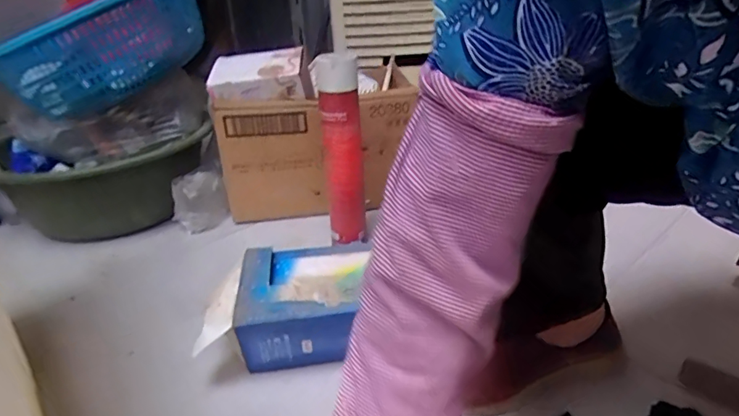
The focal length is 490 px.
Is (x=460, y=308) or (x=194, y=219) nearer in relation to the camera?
(x=460, y=308)

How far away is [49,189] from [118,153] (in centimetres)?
17.4

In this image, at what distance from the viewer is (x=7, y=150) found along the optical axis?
3.151 feet

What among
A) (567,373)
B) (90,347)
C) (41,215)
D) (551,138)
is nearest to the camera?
(551,138)

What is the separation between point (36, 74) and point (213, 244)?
409mm

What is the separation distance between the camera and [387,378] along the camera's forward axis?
0.981 feet

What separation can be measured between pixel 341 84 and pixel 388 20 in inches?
36.18

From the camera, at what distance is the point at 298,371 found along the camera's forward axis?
0.62 m

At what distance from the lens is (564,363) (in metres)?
0.56

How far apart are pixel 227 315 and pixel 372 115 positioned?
0.49 meters

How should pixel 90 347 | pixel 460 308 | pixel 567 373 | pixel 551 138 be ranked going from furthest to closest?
pixel 90 347 → pixel 567 373 → pixel 460 308 → pixel 551 138

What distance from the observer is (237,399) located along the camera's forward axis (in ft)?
1.96

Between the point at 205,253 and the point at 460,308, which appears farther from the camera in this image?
the point at 205,253

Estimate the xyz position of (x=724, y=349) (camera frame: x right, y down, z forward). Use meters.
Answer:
(0.504, 0.200, 0.697)

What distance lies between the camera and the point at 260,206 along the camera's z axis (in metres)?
0.94

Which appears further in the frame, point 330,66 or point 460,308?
point 330,66

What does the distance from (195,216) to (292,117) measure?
0.27 meters

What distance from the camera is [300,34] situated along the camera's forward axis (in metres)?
2.08

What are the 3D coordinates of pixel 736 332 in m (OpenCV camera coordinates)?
(0.525, 0.179, 0.701)

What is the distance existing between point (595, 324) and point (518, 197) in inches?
14.37

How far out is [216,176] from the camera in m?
0.96

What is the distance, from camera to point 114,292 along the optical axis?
0.78m

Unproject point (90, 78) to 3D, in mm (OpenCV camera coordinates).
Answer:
(-459, -212, 806)
